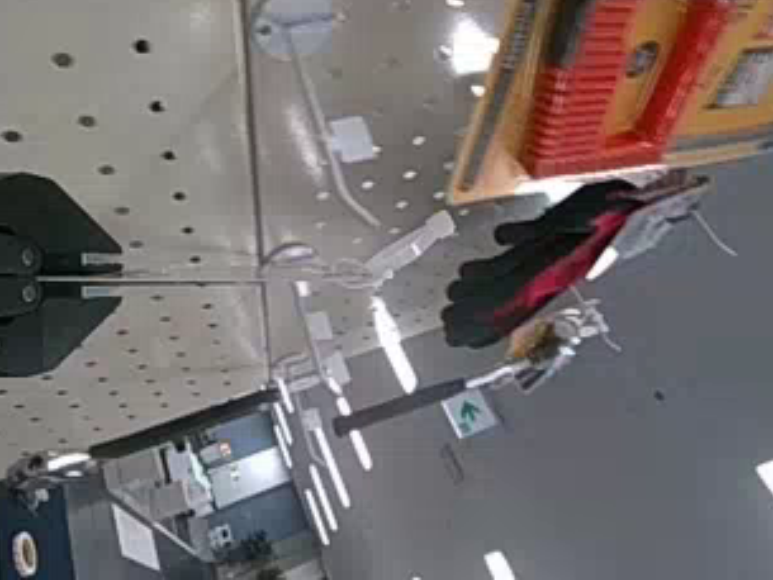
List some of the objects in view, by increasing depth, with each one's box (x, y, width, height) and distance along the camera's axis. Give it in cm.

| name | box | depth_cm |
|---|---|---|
| thin metal rod | [284, 25, 96, 203] | 27.5 |
| ceiling light | [441, 18, 58, 58] | 27.7 |
| black and red glove | [441, 180, 203, 167] | 35.6 |

